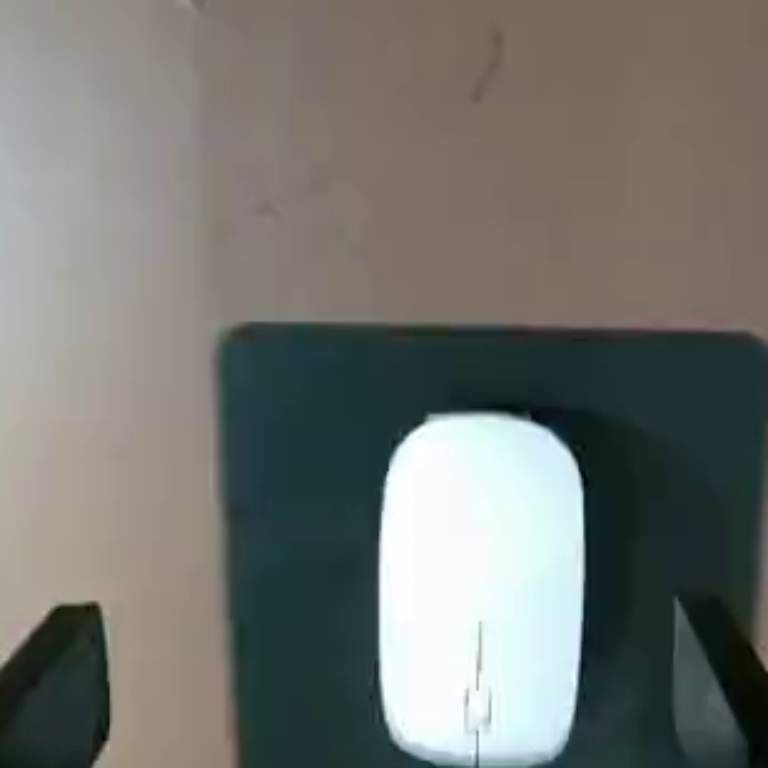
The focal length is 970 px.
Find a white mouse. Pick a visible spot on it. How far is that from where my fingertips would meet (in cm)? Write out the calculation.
Where the fingertips would meet: pixel (399, 604), depth ≈ 15.6 cm
White mouse: pixel (480, 554), depth ≈ 27.3 cm
Ahead = object depth − fingertip depth = 27.3 − 15.6 = 11.7 cm
Right of the fingertips ≈ 1.6 cm
Down from the fingertips ≈ 2.7 cm
Distance = √(ahead² + right² + down²) = √(11.7² + 1.6² + 2.7²) = 12.1 cm
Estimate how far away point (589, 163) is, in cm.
27.7
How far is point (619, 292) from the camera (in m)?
0.28
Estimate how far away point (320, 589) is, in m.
0.31
